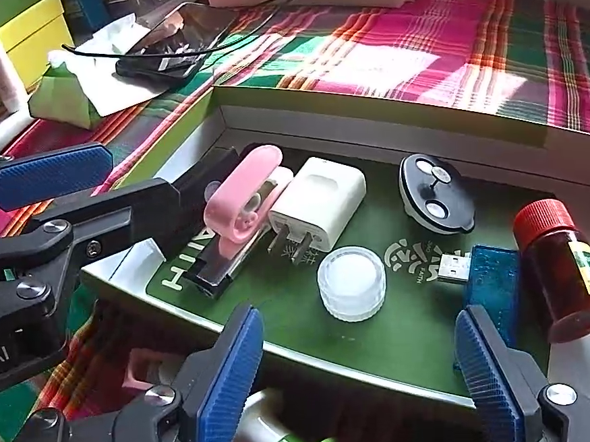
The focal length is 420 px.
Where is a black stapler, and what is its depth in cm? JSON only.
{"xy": [212, 268], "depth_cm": 18.2}
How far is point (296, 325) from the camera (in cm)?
17.2
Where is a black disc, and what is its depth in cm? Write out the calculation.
Position in the image: (436, 193)
Edges: (400, 164), (469, 232)
Size in the image = √((469 − 400)² + (232 − 164)²) = 97 px
True size ≈ 4.5 cm
Depth = focal length × true size / size in the image = 420 × 4.5 / 97 = 19.5 cm
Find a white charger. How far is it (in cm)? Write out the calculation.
Position in the image: (318, 203)
Edges: (283, 192), (343, 228)
Size in the image = √((343 − 283)² + (228 − 192)²) = 70 px
True size ≈ 3.3 cm
Depth = focal length × true size / size in the image = 420 × 3.3 / 70 = 19.8 cm
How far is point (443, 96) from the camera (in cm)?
28.3
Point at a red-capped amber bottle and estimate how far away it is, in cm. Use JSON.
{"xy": [564, 271], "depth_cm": 14.4}
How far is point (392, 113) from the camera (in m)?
0.223
